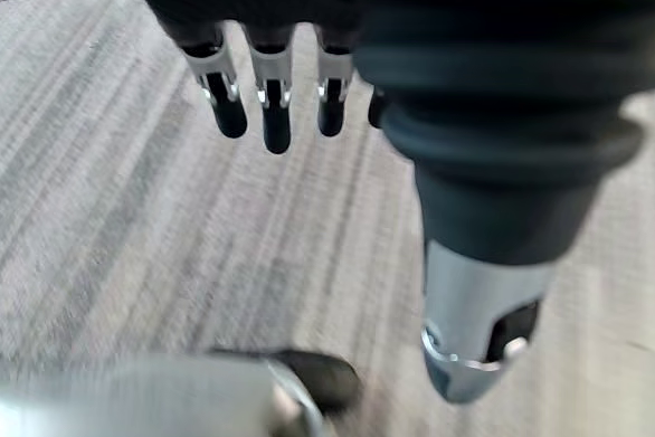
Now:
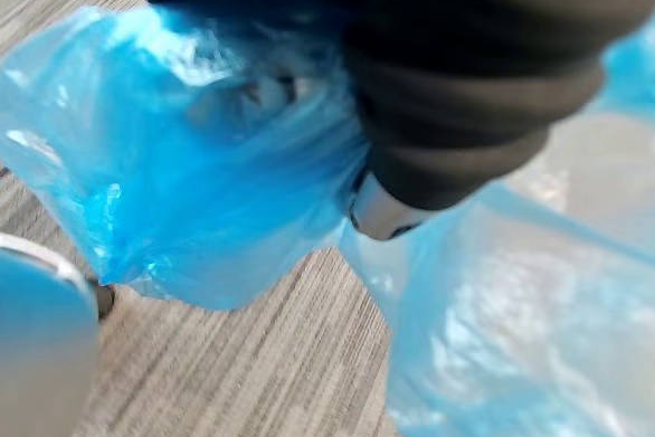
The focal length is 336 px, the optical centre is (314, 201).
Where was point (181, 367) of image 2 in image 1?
[270, 304]
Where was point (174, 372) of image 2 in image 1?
[264, 313]
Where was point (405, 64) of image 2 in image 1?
moved
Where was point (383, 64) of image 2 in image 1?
moved
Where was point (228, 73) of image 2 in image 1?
out of view
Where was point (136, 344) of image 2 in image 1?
[207, 289]
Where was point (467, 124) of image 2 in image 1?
on the gripper
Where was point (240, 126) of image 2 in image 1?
out of view
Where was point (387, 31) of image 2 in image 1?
moved
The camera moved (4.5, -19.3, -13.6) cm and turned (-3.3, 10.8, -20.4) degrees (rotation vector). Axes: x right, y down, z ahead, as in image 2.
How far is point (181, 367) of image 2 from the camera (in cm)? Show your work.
Match in image 1: (270, 304)
Lens distortion: small
With the camera's turn undone = (270, 304) rotated by (3.3, -10.8, 20.4) degrees = (174, 254)
Shift in y = 254 - 367 = -113 px
Pixels from centre = 254 - 201 = 53 px
Depth = (focal length × move down - pixels from centre × move ahead) / shift = (336 × (-19.3) - 53 × (-13.6)) / (-113) = (-6484.8 - (-720.8)) / (-113) = -5764 / (-113) = 51.0 cm
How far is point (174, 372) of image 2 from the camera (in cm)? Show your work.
Match in image 1: (264, 313)
Lens distortion: small
With the camera's turn undone = (264, 313) rotated by (3.3, -10.8, 20.4) degrees = (164, 261)
Shift in y = 261 - 372 = -111 px
Pixels from centre = 261 - 201 = 60 px
Depth = (focal length × move down - pixels from centre × move ahead) / shift = (336 × (-19.3) - 60 × (-13.6)) / (-111) = (-6484.8 - (-816)) / (-111) = -5668.8 / (-111) = 51.1 cm
